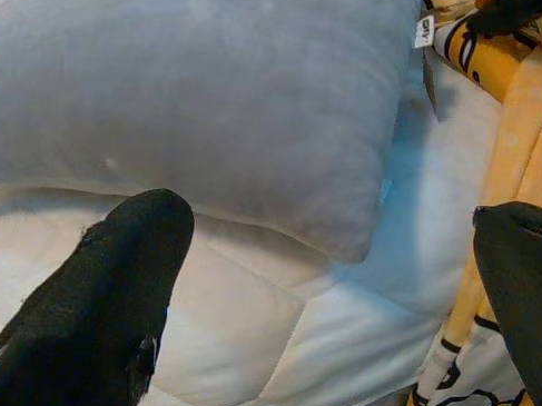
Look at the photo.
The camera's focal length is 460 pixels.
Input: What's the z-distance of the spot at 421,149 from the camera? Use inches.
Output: 14.2 in.
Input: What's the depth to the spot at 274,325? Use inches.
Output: 13.2 in.
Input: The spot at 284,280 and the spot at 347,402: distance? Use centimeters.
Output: 11.0 cm.
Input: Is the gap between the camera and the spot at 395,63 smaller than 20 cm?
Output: No.
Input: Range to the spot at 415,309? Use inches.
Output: 13.1 in.
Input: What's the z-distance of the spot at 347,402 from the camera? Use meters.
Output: 0.357 m.
